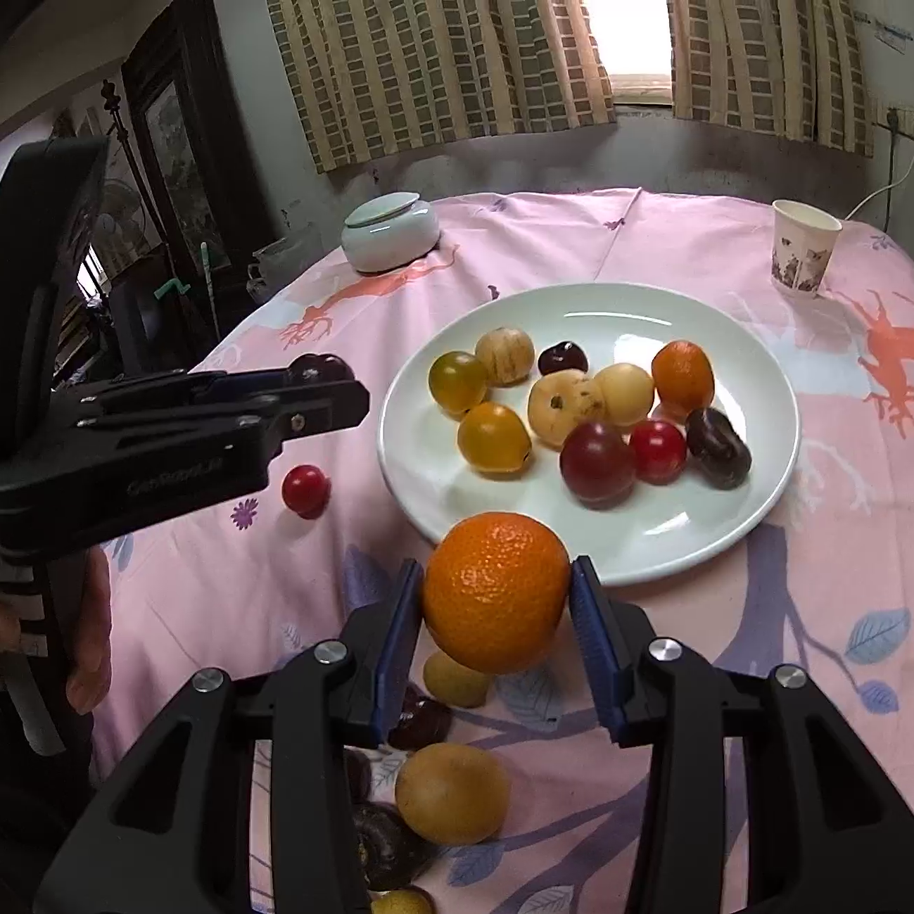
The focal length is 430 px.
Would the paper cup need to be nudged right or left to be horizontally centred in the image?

Left

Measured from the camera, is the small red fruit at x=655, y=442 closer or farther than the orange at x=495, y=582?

Farther

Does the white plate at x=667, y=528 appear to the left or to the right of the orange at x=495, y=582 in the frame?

Right

